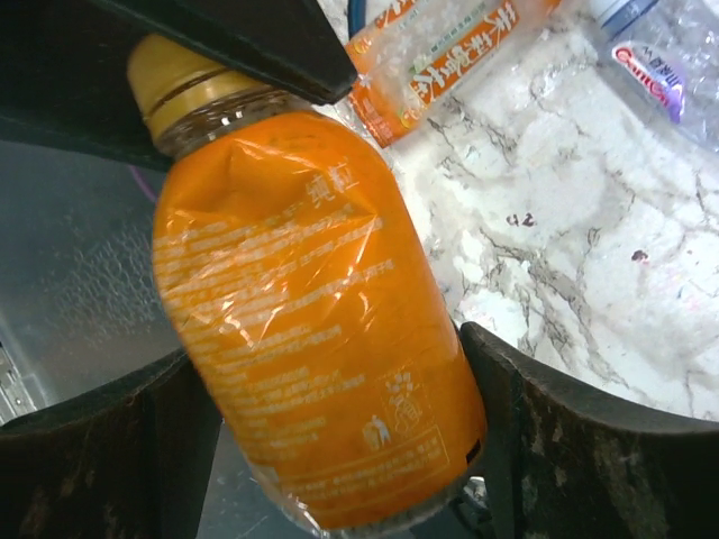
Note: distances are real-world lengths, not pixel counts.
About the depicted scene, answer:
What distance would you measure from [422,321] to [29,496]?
6.9cm

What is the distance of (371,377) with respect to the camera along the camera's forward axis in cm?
8.5

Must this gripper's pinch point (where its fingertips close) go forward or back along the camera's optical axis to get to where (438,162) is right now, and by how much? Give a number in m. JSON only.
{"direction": "forward", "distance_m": 0.201}

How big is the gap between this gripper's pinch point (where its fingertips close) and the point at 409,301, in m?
0.064

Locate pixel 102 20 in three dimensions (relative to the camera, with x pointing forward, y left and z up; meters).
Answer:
(0.110, 0.066, 0.064)

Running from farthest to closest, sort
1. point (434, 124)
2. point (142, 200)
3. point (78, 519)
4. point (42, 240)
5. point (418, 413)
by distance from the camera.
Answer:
point (42, 240) → point (142, 200) → point (434, 124) → point (418, 413) → point (78, 519)

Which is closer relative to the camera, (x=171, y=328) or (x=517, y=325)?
(x=517, y=325)

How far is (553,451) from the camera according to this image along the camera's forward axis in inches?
2.77

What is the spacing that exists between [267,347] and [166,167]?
2.37 inches

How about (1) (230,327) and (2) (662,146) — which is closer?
(1) (230,327)

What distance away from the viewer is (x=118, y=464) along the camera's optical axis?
76 mm

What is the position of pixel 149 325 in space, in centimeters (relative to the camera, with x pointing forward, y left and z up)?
(47.8, 23.3, -5.7)

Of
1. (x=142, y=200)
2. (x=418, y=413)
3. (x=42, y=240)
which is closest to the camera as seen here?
(x=418, y=413)

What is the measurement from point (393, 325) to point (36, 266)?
23.66 inches

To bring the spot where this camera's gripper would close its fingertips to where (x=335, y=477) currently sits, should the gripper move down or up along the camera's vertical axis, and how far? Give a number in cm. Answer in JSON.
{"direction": "down", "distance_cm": 2.2}

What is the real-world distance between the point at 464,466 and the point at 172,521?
2.58 inches

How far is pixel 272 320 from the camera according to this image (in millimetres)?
84

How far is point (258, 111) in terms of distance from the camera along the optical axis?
89 millimetres

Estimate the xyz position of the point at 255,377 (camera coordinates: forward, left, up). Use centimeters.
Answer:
(8.6, 2.1, -2.1)

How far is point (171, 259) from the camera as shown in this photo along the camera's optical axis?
0.090 m

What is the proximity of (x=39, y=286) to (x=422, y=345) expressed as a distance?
23.74 inches

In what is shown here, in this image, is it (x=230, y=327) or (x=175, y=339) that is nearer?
(x=230, y=327)

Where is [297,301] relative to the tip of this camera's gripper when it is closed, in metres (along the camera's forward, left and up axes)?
(-0.066, 0.007, 0.014)

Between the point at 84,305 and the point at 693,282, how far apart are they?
59.3cm

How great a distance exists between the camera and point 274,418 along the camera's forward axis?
0.087 meters

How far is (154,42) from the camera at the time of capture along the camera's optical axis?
0.088 meters

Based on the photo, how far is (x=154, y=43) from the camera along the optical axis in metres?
0.088
